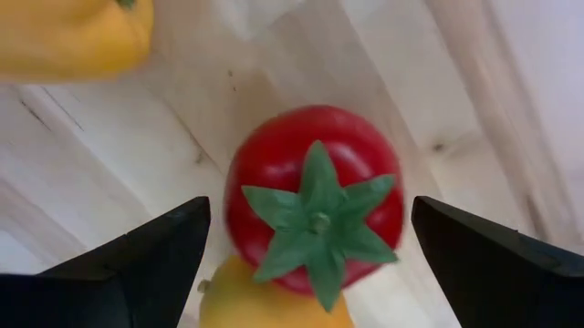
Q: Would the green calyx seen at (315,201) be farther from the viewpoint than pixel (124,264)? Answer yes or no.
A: yes
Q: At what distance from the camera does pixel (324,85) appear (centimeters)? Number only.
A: 13.9
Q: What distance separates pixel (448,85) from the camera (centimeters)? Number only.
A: 14.1
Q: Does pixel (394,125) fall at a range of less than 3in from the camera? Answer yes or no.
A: no
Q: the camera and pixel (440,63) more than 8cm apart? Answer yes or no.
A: yes
